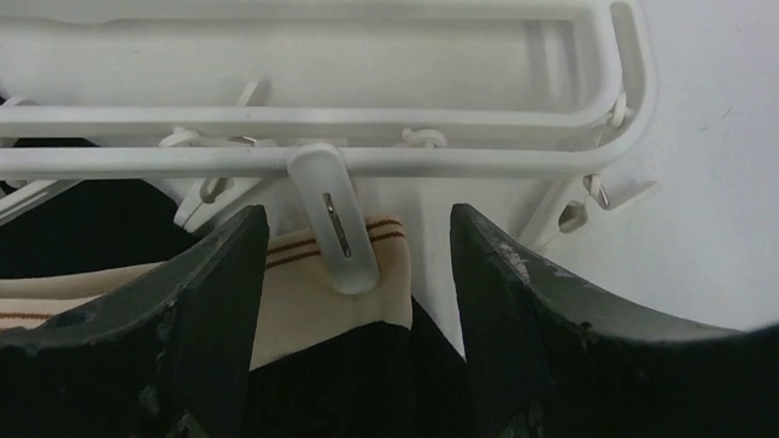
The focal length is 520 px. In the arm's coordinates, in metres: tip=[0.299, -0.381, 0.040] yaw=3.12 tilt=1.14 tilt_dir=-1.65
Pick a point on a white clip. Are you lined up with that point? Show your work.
White clip: at (316, 165)
Spot straight below the gripper: (358, 217)
Offset right in the picture ≈ -0.013 m
Offset up in the picture ≈ 0.012 m
Picture right, in the arm's axes = (cos(yaw), sin(yaw)) = (cos(3.12), sin(3.12)) = (-1.000, 0.022)
Picture up, in the arm's axes = (-sin(yaw), cos(yaw)) = (-0.022, -1.000)
Move = offset right × picture right + offset up × picture up = -0.013 × (-1.000, 0.022) + 0.012 × (-0.022, -1.000) = (0.013, -0.012) m
Target = tip + move = (0.299, -0.381) + (0.013, -0.012) = (0.312, -0.393) m
Length of the move = √(0.013² + (-0.012)²) = 0.018 m
Lined up (within 0.02 m)? 0.018 < 0.02, so yes
